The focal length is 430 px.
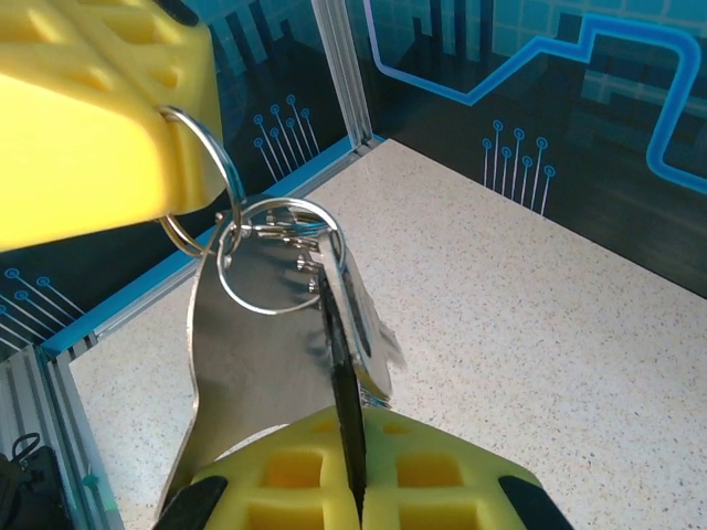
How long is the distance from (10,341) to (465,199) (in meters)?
0.792

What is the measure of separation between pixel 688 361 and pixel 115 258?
84.9cm

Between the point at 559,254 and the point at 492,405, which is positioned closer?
the point at 492,405

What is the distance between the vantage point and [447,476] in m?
0.070

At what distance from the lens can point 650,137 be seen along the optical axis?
18.29 inches

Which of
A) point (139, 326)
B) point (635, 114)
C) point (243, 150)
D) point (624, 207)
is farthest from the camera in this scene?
point (243, 150)

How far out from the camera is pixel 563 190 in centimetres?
60.1

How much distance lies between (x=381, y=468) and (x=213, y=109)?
0.071 m

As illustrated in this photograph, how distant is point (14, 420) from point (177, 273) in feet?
1.046

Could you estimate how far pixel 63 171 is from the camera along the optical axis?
0.203 feet

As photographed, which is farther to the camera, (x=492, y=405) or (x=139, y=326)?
(x=139, y=326)

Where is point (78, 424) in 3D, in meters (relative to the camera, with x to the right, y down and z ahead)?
(-0.397, 0.223, 0.614)

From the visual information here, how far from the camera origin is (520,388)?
20.06 inches

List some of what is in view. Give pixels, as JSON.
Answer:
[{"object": "dark key", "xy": [340, 364]}]

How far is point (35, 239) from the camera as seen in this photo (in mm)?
68

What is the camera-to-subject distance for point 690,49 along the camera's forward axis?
0.390m

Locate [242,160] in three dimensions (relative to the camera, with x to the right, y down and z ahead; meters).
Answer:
(-0.210, -0.203, 0.804)

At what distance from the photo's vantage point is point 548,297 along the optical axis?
1.889 ft
